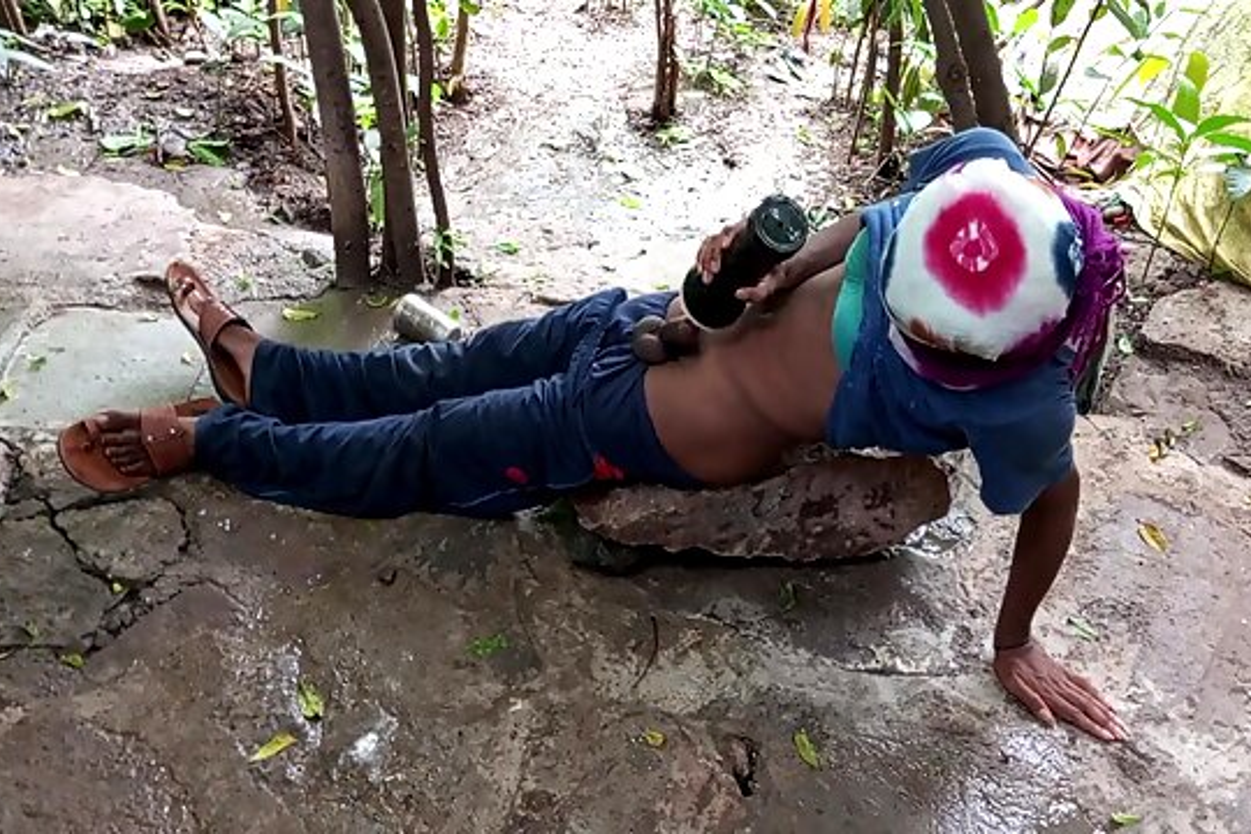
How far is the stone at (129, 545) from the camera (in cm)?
212.5
